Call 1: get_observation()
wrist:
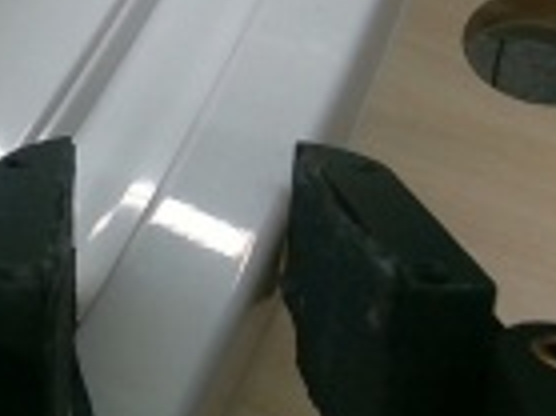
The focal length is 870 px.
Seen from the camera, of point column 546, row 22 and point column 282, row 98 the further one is point column 546, row 22.
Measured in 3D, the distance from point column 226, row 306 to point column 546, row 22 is 248 mm.
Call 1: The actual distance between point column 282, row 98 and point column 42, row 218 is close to 44 mm.
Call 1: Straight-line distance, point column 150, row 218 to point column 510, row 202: 183 mm.
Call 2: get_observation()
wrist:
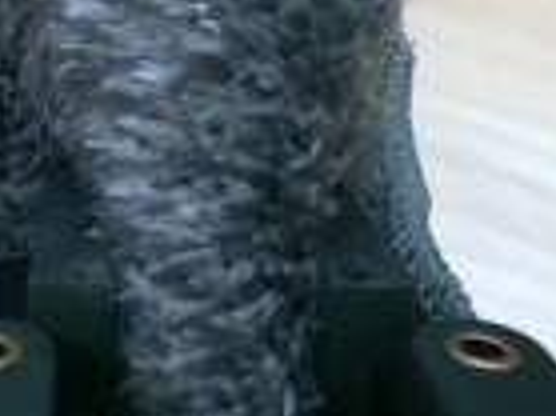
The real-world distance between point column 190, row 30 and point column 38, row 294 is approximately 27 mm.
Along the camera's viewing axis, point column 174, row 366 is 77 mm out.
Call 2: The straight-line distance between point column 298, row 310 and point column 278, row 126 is 17 mm.
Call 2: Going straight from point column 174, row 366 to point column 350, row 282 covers 17 mm.
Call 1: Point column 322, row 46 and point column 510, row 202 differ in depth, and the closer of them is point column 322, row 46.
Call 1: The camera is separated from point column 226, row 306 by 96 mm.
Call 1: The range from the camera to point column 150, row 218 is 101 mm.
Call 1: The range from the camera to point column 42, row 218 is 77 mm.
